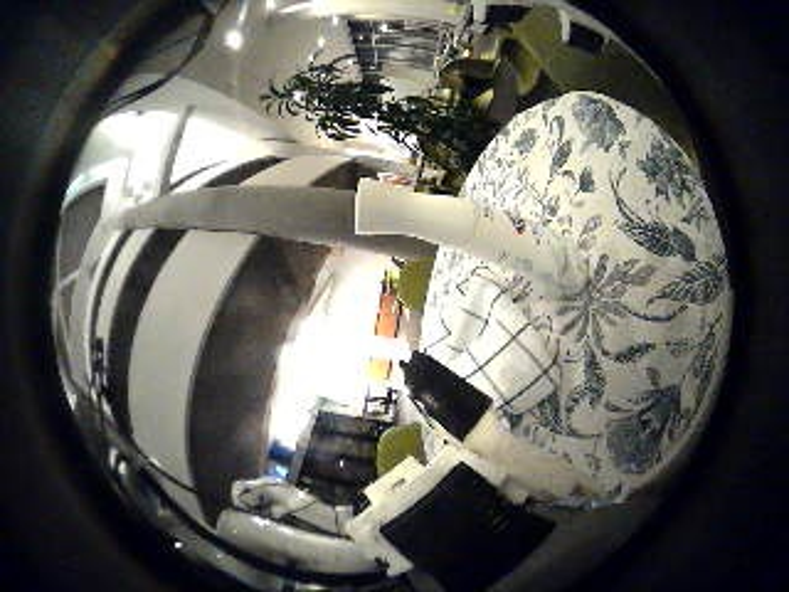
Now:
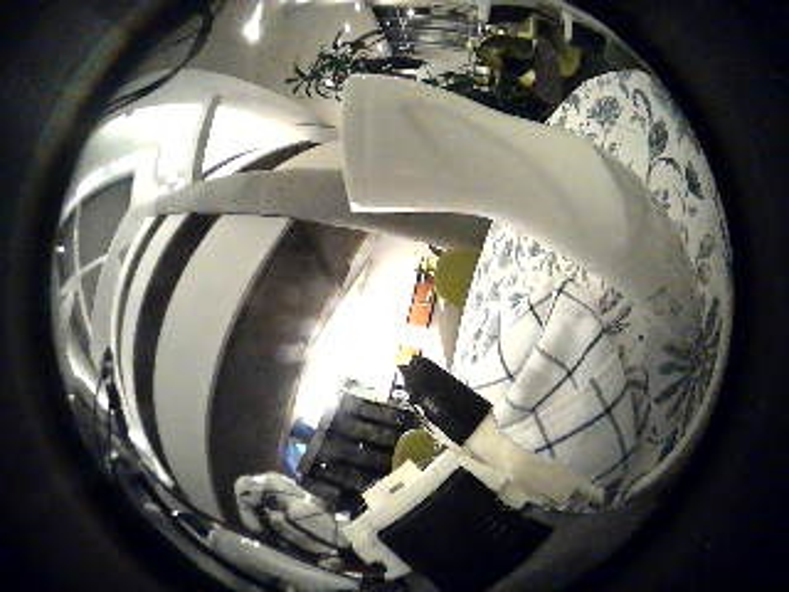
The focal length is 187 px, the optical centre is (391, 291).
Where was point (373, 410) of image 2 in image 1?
[351, 425]
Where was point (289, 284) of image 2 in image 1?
[257, 302]
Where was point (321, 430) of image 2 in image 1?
[300, 450]
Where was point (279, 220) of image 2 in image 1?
[247, 237]
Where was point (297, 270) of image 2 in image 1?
[264, 286]
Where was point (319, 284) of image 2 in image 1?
[286, 300]
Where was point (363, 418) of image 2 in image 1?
[342, 433]
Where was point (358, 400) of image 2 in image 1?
[335, 416]
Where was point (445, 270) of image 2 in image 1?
[407, 279]
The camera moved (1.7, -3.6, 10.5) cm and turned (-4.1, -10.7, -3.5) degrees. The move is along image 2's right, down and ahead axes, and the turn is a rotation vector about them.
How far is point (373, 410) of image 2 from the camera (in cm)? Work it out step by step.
Match in image 1: (351, 425)
Lens distortion: too large to triangulate
Depth by eye ≈ 341.2 cm
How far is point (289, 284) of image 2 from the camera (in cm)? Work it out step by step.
Match in image 1: (257, 302)
Lens distortion: too large to triangulate
Depth by eye ≈ 204.9 cm
